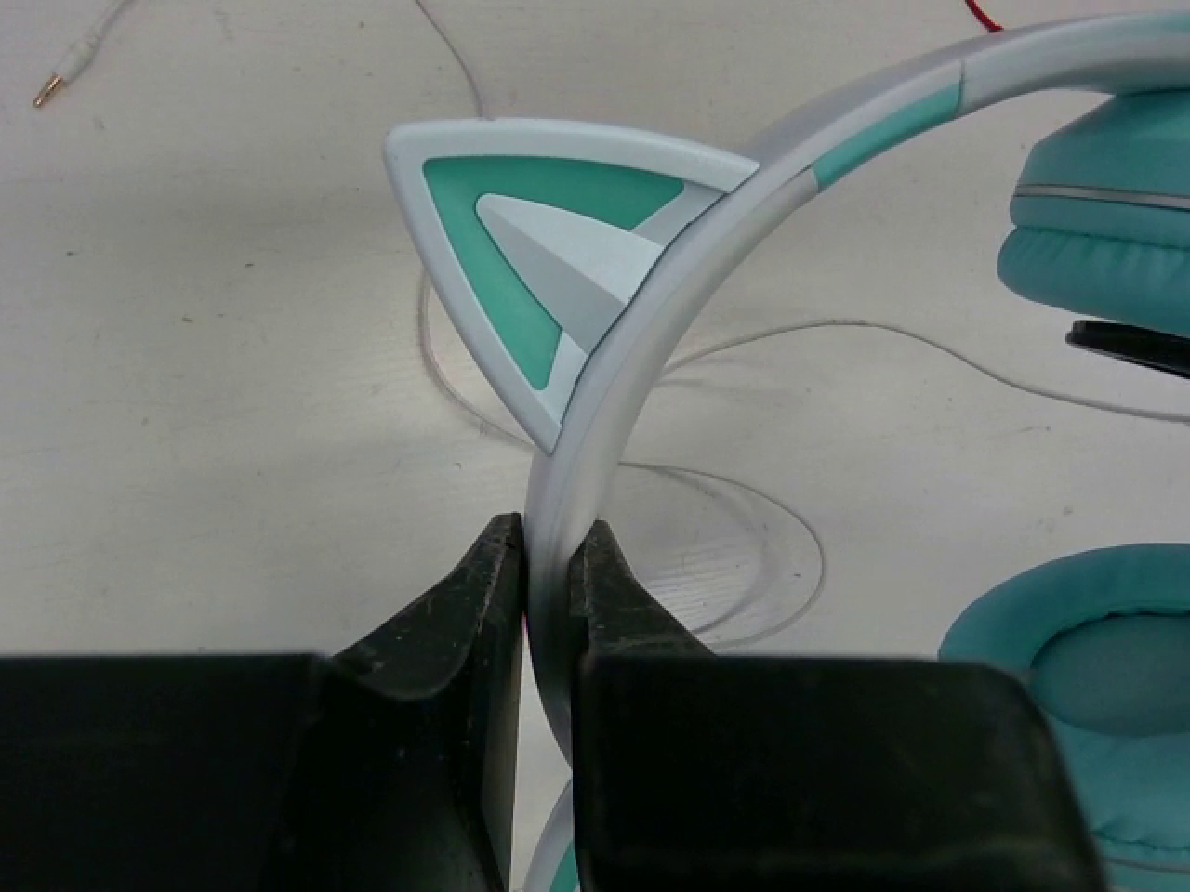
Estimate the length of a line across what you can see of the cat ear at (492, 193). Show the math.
Real span ≈ 4.0 cm
Edges: (401, 127), (633, 295)
Apparent span = √((633 - 401)² + (295 - 127)²) = 286 px
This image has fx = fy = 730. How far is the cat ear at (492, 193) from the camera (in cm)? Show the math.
Depth = focal length × real span / apparent span = 730 × 4.0 / 286 = 10.2 cm
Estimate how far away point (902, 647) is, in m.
0.376
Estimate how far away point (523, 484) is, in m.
0.325
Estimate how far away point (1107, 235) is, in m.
0.117
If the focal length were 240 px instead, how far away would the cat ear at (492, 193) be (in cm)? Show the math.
Depth = focal length × real span / apparent span = 240 × 4.0 / 286 = 3.4 cm
